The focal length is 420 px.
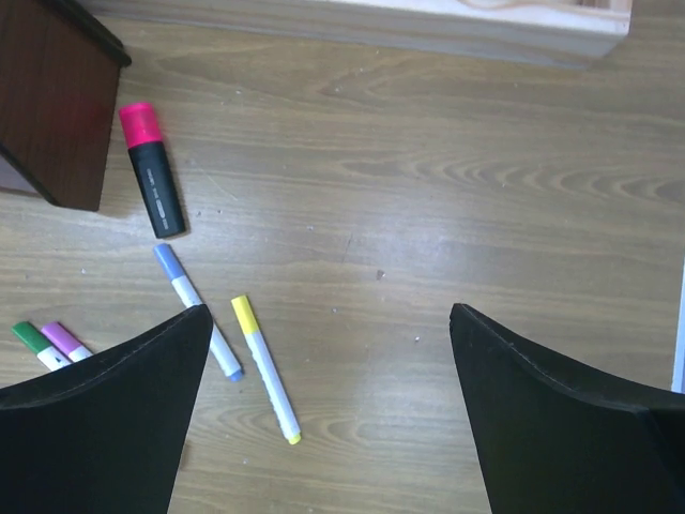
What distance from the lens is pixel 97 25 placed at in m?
0.30

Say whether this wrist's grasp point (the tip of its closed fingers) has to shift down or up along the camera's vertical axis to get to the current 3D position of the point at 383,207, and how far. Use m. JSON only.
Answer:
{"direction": "up", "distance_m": 0.061}

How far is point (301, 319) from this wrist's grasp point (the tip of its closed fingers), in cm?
19.1

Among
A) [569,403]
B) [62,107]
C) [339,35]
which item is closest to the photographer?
[569,403]

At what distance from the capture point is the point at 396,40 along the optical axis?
32.9 cm

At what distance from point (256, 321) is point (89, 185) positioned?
16.4cm

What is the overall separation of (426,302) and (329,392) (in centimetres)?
10.6

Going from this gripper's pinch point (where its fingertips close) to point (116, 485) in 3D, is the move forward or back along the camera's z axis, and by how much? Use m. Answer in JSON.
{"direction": "back", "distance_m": 0.060}

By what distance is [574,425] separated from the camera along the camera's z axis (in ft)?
0.23

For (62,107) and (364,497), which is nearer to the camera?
(62,107)

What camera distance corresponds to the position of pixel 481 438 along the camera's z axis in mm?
117

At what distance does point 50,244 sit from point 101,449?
320 mm

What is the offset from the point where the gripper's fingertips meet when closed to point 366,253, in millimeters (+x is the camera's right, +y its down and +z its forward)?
(23, -24, 188)

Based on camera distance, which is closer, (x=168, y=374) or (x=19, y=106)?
(x=168, y=374)

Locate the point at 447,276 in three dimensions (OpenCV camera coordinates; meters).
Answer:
(0.082, 0.014, 0.337)

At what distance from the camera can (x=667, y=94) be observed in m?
0.34

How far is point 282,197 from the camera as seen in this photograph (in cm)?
33.7

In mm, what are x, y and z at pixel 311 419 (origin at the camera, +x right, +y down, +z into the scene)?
(-27, 128, 335)

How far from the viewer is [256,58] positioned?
0.34 metres

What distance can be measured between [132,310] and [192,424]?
0.10 metres

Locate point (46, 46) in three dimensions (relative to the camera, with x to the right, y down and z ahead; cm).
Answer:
(-18.5, -13.1, 25.7)

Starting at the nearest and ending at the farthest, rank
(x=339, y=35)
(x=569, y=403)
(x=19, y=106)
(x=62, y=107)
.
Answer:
(x=569, y=403) → (x=19, y=106) → (x=62, y=107) → (x=339, y=35)

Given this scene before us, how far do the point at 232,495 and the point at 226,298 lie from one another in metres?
0.16

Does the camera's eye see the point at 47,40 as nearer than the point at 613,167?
Yes

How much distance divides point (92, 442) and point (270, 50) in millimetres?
330

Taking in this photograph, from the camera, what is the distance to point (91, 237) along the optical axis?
33.7 centimetres

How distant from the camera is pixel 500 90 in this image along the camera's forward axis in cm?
33.9
